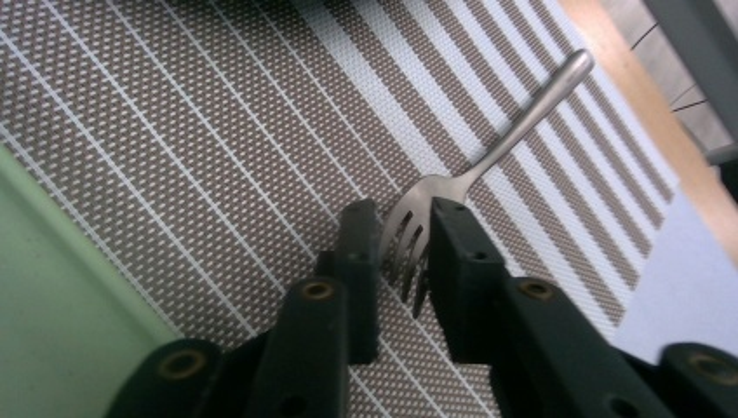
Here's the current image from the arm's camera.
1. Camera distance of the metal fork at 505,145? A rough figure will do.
15 centimetres.
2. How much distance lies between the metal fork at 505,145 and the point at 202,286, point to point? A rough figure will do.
12 centimetres.
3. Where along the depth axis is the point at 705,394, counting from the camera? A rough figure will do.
5 centimetres.
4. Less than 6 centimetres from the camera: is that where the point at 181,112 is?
No.
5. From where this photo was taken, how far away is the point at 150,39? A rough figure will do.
10 centimetres.
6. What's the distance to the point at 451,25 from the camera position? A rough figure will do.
16 centimetres.
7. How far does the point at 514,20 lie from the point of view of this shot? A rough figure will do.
18 centimetres.
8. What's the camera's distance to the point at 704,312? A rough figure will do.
19 centimetres.
